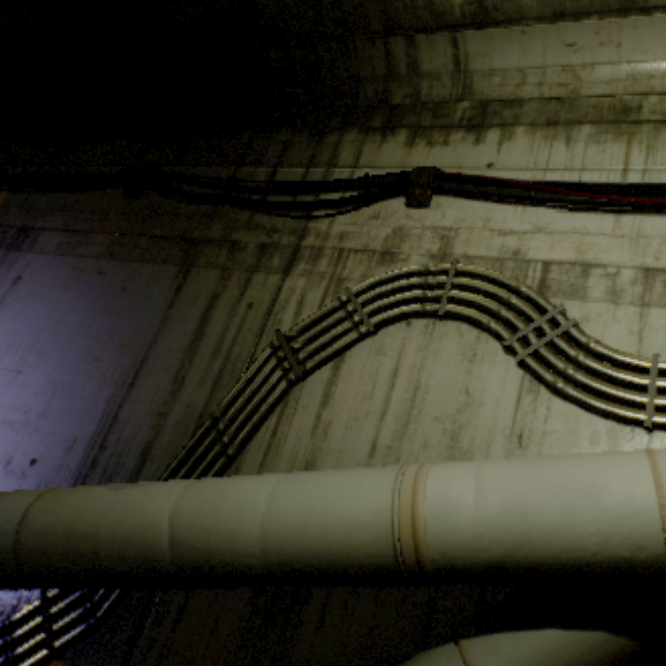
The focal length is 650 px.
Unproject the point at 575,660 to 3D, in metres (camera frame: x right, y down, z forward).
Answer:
(1.00, 1.33, 2.71)

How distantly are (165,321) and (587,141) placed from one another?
367 cm

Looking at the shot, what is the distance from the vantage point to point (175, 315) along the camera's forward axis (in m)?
5.50

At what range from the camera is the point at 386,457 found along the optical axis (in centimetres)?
420

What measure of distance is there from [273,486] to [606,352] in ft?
7.07

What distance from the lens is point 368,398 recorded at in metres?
4.44

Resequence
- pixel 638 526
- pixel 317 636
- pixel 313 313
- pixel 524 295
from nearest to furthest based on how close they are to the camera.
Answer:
1. pixel 638 526
2. pixel 317 636
3. pixel 524 295
4. pixel 313 313

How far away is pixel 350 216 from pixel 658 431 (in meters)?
2.82

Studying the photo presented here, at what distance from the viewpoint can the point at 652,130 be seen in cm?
452

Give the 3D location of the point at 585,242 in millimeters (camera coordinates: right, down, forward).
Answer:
(1757, -633, 4325)

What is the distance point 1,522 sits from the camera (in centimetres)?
355

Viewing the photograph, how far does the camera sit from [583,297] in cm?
415

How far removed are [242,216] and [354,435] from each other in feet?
7.89

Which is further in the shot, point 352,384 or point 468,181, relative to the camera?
point 468,181

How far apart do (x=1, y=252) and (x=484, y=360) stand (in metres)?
5.20

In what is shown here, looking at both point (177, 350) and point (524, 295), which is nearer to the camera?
point (524, 295)

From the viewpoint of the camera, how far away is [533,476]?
2617mm

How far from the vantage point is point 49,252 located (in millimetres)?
6560

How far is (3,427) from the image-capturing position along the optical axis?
5.65m

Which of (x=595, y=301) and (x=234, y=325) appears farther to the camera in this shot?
(x=234, y=325)

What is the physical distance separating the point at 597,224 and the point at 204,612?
360cm

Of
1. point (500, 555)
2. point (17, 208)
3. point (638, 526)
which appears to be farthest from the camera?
point (17, 208)

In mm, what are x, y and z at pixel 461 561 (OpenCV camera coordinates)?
(525, 897, 2640)
